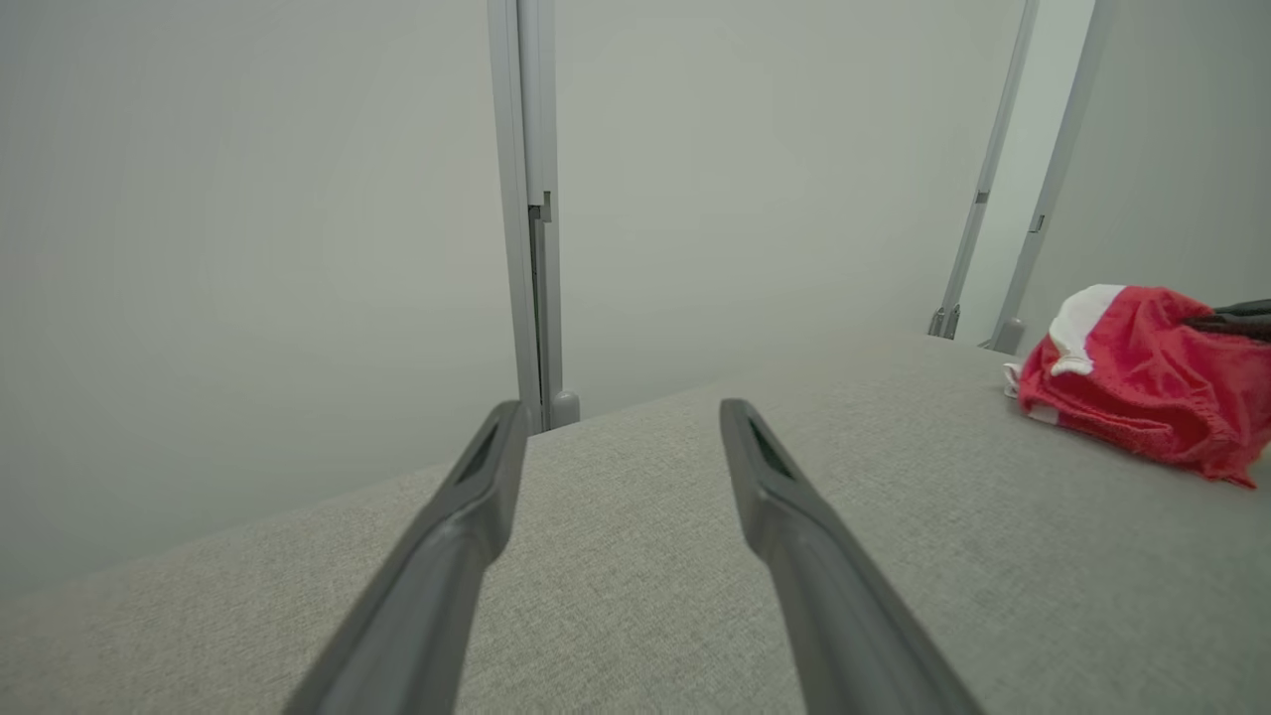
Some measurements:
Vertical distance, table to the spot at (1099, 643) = 0.000 m
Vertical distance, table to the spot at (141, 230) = 0.128 m
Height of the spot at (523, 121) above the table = 0.226 m
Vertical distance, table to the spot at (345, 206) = 0.142 m
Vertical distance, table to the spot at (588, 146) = 0.205 m
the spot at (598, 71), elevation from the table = 0.282 m
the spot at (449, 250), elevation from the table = 0.095 m
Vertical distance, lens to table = 0.172 m
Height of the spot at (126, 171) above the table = 0.174 m
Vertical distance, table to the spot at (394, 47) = 0.278 m
